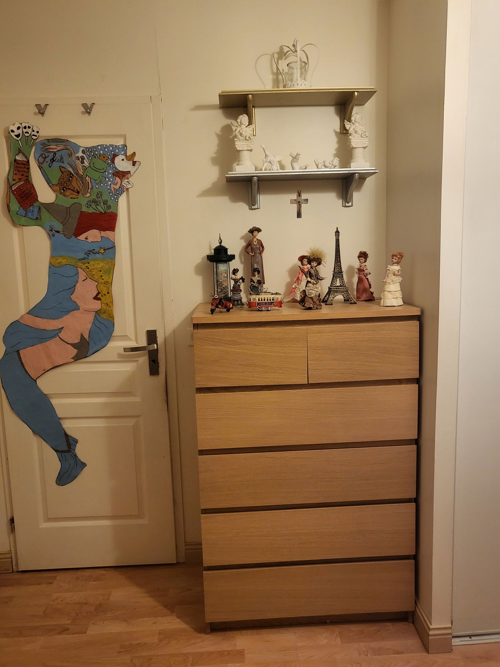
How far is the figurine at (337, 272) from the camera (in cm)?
203.6
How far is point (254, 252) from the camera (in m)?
2.11
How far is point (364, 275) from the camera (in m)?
2.09
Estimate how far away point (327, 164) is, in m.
2.02
